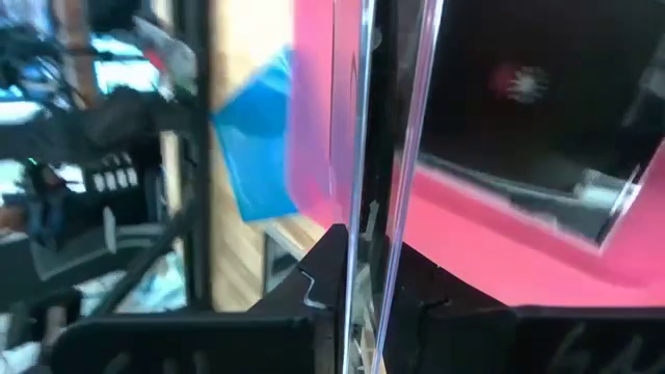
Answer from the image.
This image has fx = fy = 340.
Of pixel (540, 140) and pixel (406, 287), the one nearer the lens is pixel (406, 287).
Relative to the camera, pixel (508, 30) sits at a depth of 15.9 cm.
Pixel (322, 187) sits 29.8 cm from the camera.
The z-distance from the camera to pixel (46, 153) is 32.2 cm.
